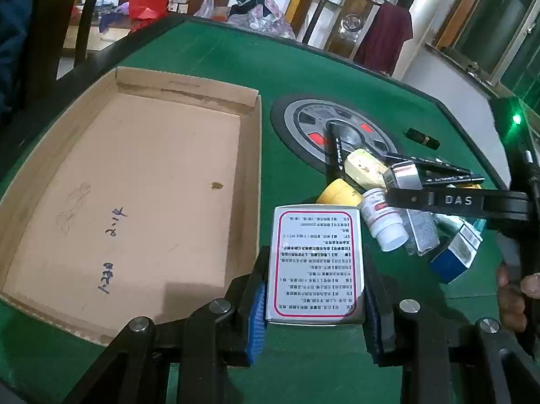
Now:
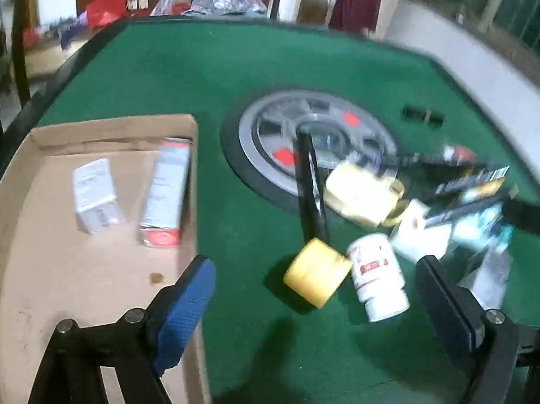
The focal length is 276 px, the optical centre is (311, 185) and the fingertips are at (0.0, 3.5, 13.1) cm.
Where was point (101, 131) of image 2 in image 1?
[180, 84]
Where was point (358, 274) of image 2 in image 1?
[369, 212]
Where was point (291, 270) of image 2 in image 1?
[321, 196]
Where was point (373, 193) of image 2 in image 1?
[380, 169]
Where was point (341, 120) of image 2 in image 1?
[359, 127]
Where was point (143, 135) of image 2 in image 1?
[215, 96]
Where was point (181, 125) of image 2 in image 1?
[249, 96]
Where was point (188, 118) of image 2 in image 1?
[255, 92]
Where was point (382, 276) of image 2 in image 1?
[388, 212]
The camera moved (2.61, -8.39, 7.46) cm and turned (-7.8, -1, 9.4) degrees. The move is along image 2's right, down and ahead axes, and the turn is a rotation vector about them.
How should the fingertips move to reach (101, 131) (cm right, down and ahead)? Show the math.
In image 1: (180, 84)
Lens distortion: significant, but it mostly cancels in the depth
Without the rotation = (180, 84) rotated by (7.8, 1, -9.4) degrees = (160, 64)
Parallax in y = 64 - 131 = -67 px
Pixels from centre = 64 - 185 = -121 px
Depth = (focal length * move down - pixels from centre * move ahead) / parallax = (276 * (-8.39) - (-121) * 7.46) / (-67) = (-2315.64 - (-902.66)) / (-67) = -1412.98 / (-67) = 21.1 cm
Right of the camera ~ -20.8 cm
Down from the camera ~ -5.3 cm
Offset = (right, down, depth) - fingertips = (-20.8, -5.3, 21.1) - (0.0, 3.5, 13.1) = (-20.8, -8.8, 8.0) cm
Between the fingers? no
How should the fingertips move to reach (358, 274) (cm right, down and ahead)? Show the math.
In image 1: (369, 212)
Lens distortion: small
Without the rotation = (369, 212) rotated by (7.8, 1, -9.4) degrees = (374, 164)
Parallax in y = 164 - 274 = -110 px
Pixels from centre = 164 - 185 = -21 px
Depth = (focal length * move down - pixels from centre * move ahead) / parallax = (276 * (-8.39) - (-21) * 7.46) / (-110) = (-2315.64 - (-156.66)) / (-110) = -2158.98 / (-110) = 19.6 cm
Right of the camera ~ 3.5 cm
Down from the camera ~ 6.7 cm
Offset = (right, down, depth) - fingertips = (3.5, 6.7, 19.6) - (0.0, 3.5, 13.1) = (3.5, 3.2, 6.5) cm
Between the fingers? no
